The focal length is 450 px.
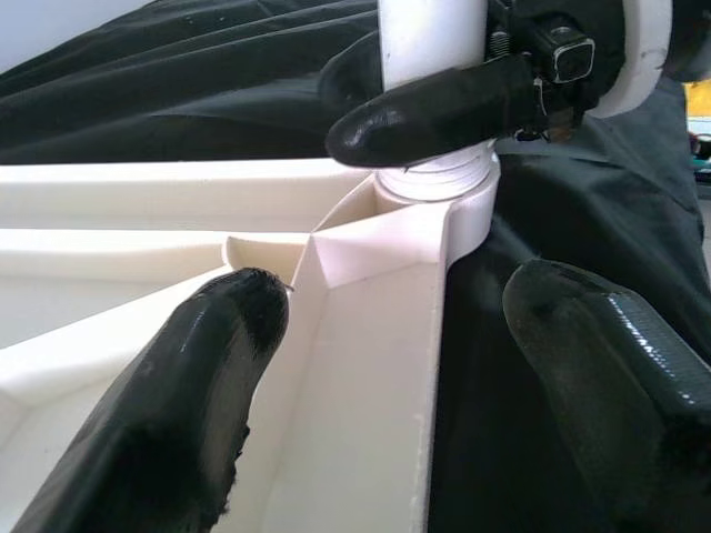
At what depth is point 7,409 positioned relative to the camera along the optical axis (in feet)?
0.61

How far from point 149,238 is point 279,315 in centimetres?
13.8

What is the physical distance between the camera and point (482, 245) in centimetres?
22.6

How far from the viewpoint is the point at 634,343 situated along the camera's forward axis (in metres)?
0.06

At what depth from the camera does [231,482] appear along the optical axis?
71 millimetres

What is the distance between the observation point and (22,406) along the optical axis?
0.19 metres

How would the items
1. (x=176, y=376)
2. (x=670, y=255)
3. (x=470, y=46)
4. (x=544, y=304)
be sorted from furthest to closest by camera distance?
(x=670, y=255) > (x=470, y=46) > (x=544, y=304) > (x=176, y=376)

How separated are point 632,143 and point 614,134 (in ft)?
0.04

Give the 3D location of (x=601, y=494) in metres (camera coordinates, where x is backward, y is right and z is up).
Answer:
(-0.068, 0.037, -0.035)

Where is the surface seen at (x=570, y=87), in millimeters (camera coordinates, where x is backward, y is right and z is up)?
(-143, 68, 57)

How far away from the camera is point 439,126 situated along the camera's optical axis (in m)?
0.15

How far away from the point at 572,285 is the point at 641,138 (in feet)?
0.85

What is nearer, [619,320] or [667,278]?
[619,320]

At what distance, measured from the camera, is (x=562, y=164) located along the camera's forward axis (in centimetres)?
25.6

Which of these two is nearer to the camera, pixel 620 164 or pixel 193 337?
pixel 193 337

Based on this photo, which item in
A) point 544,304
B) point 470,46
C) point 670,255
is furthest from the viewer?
point 670,255

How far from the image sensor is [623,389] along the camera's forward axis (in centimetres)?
6.3

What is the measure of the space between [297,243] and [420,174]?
57 millimetres

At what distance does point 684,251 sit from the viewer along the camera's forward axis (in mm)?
209

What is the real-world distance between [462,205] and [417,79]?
0.177 feet

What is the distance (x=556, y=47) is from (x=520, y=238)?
0.11m

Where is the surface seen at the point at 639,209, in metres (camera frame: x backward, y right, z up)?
(-0.231, 0.145, 0.030)

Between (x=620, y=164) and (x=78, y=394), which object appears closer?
(x=78, y=394)
